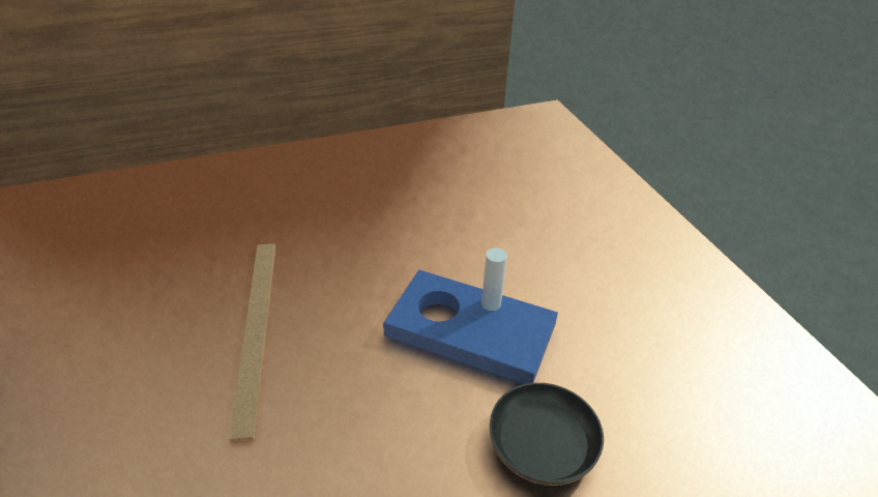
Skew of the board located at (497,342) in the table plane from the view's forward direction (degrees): 68 deg
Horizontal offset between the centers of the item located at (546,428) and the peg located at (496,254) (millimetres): 120 mm
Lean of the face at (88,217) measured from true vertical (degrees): 90 deg
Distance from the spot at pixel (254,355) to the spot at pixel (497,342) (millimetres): 186 mm
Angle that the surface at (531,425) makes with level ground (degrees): 0 deg
